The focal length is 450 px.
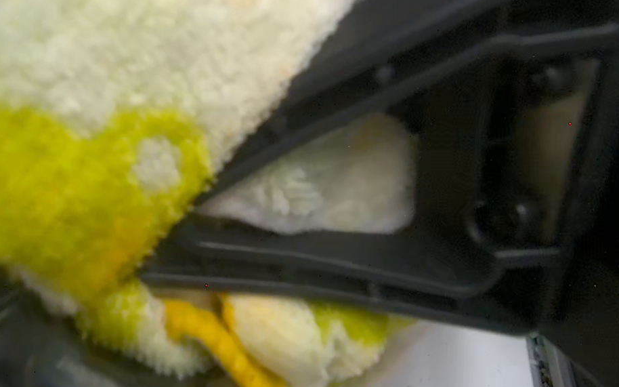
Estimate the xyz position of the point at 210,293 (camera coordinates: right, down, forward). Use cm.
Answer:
(-1.7, 1.6, 7.6)

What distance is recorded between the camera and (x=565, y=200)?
7.9 centimetres

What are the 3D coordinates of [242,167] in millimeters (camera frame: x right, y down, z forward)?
(-10, -4, 65)

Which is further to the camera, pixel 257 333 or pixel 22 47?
pixel 257 333

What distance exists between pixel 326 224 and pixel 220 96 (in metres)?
0.04

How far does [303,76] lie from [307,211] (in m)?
0.02

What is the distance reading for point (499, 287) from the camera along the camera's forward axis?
9.1cm

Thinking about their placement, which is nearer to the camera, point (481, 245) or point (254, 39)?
point (254, 39)

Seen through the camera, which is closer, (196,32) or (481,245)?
(196,32)

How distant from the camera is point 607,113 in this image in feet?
0.24

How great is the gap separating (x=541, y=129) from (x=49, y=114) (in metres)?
0.07

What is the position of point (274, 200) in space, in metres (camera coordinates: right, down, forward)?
(-0.006, 0.001, 0.073)

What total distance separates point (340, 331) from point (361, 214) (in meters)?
0.02

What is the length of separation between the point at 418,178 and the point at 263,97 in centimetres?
4.1

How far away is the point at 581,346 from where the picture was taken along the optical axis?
0.292 ft

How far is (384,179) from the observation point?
8.9 cm

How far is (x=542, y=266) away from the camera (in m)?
0.09

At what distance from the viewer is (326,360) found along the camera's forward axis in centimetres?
8.2

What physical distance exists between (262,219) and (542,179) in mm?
43

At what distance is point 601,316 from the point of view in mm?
85

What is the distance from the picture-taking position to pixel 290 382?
0.271ft
